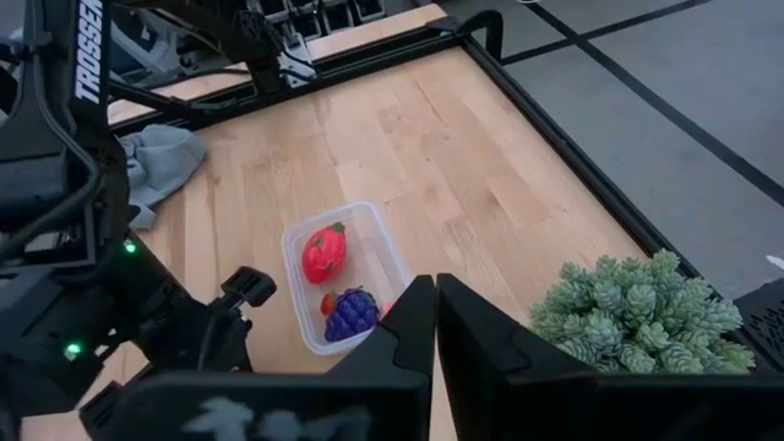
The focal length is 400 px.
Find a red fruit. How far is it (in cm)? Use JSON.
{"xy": [324, 251], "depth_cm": 45.8}
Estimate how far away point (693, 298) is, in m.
0.28
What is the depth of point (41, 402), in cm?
23.4
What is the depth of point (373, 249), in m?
0.50
